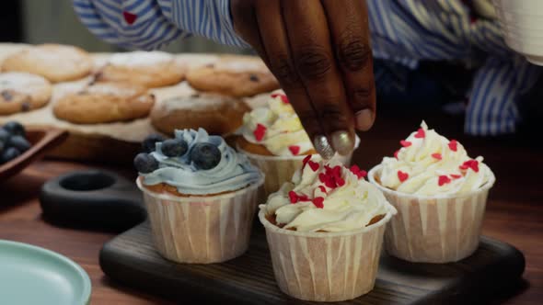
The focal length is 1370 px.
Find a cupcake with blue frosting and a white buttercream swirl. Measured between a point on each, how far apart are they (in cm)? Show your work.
Cupcake with blue frosting: at (198, 196), depth ≈ 76.8 cm
White buttercream swirl: at (331, 205), depth ≈ 71.7 cm
Difference in the image plane ≈ 7.3 cm
Depth difference = 76.8 - 71.7 = 5.1 cm
Total distance = sqrt(difference in the image plane^2 + depth difference^2) = sqrt(7.3^2 + 5.1^2) = 8.9 cm
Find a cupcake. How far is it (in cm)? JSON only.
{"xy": [433, 197], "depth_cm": 74.3}
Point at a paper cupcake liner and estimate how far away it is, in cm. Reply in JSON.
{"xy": [433, 224], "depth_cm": 75.1}
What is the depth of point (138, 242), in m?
0.791
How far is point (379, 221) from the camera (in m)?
0.719
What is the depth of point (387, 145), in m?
0.956
